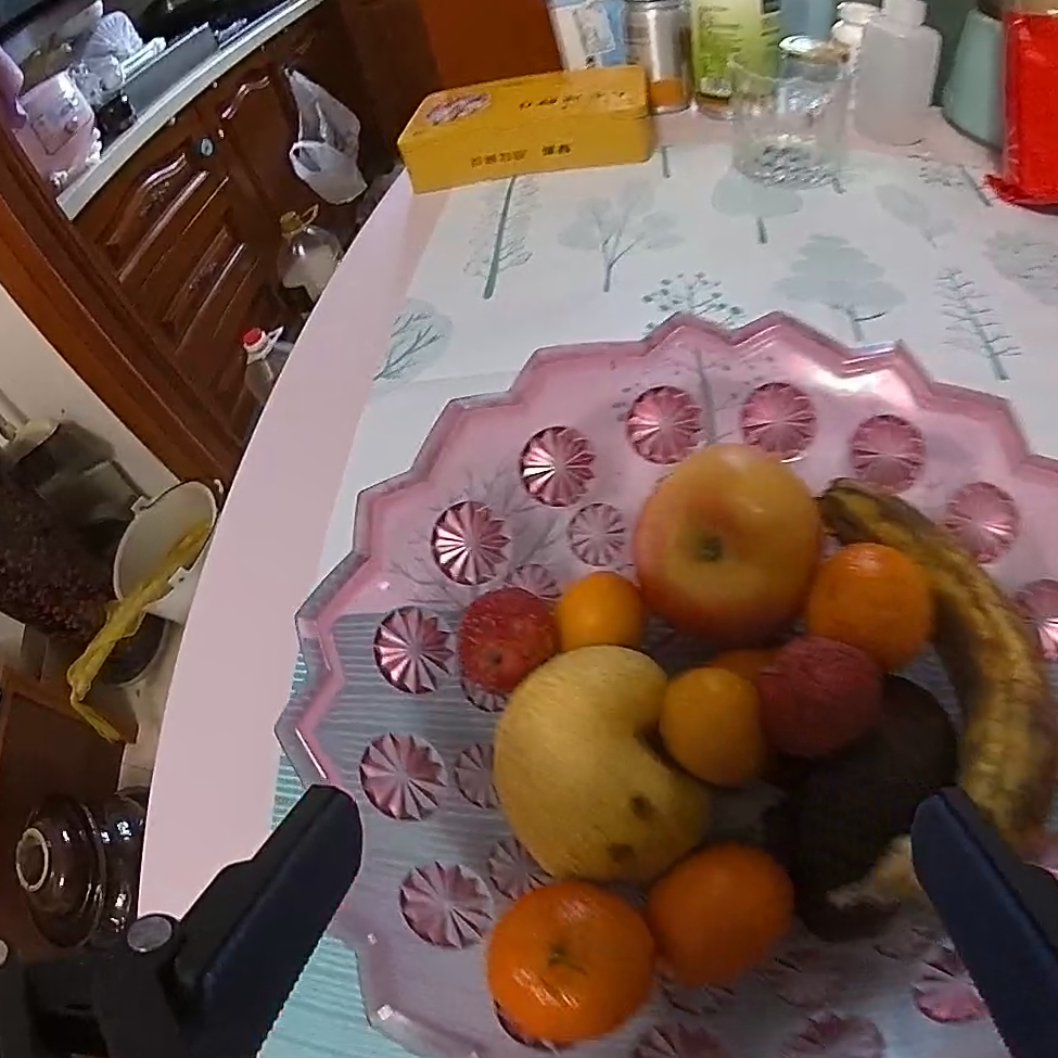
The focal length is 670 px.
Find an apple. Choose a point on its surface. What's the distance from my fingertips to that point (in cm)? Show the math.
Where the fingertips would meet: at (627, 779), depth ≈ 13.1 cm
Apple: at (726, 538), depth ≈ 19.9 cm
Ahead = object depth − fingertip depth = 19.9 − 13.1 = 6.8 cm
Right of the fingertips ≈ 3.0 cm
Down from the fingertips ≈ -5.5 cm
Distance = √(ahead² + right² + down²) = √(6.8² + 3.0² + (-5.5)²) = 9.2 cm
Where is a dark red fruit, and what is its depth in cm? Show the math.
Position in the image: (509, 631)
Edge pixels: (462, 672), (545, 601)
Apparent size = √((545 − 462)² + (672 − 601)²) = 109 px
Physical size ≈ 3.4 cm
Depth = focal length × physical size ÷ apparent size = 670 × 3.4 ÷ 109 = 20.9 cm
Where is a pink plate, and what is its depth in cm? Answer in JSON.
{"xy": [835, 1047], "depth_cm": 15.1}
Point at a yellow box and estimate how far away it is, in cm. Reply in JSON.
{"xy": [551, 122], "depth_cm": 37.2}
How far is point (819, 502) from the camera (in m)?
0.213
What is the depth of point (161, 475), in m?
1.020
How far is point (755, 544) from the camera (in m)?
0.195
